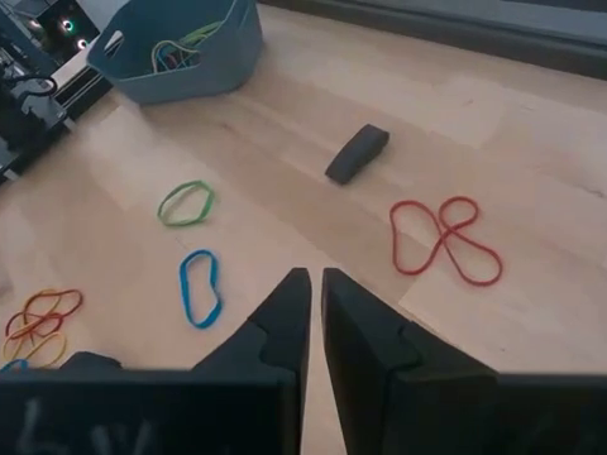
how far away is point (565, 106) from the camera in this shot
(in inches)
I'd estimate 13 inches.
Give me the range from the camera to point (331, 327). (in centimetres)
It's about 10 centimetres away.
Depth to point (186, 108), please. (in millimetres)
498 millimetres or so.
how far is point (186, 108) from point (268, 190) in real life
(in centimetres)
Close to 20 centimetres.
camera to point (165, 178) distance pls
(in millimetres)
It's about 439 millimetres away.
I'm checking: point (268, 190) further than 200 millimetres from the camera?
Yes
